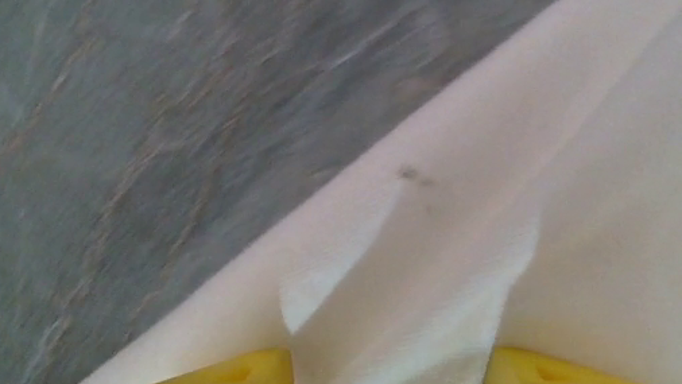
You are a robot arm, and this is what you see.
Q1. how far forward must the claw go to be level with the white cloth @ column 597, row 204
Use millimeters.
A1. about 7 millimeters

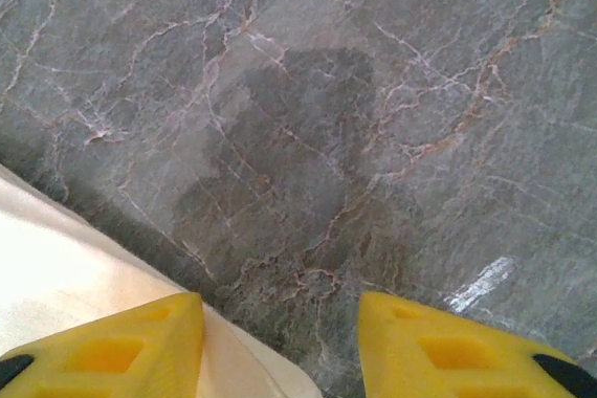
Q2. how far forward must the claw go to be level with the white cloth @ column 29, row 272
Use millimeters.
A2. about 8 millimeters

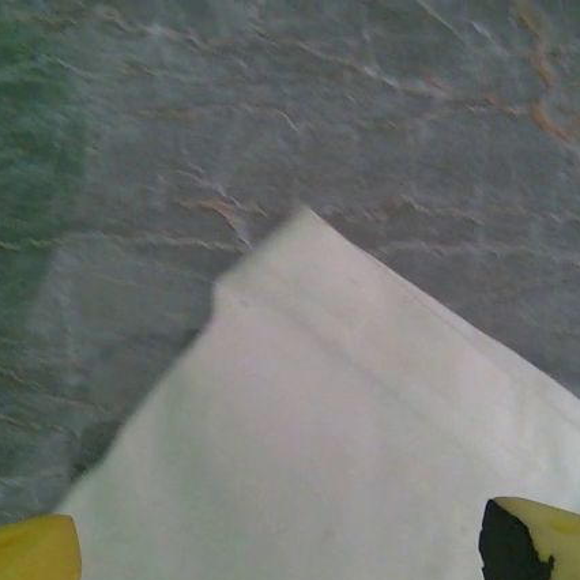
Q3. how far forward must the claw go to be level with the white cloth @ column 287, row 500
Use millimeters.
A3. about 30 millimeters

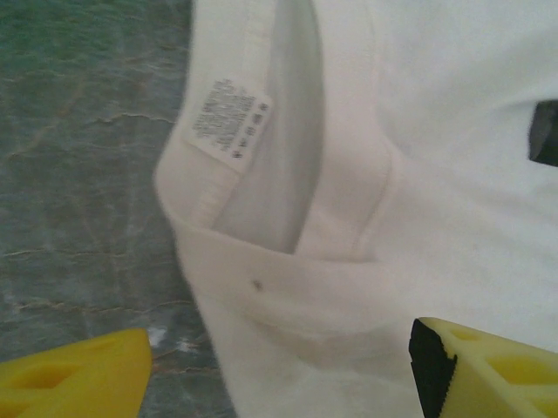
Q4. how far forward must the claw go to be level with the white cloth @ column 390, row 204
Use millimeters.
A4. about 52 millimeters

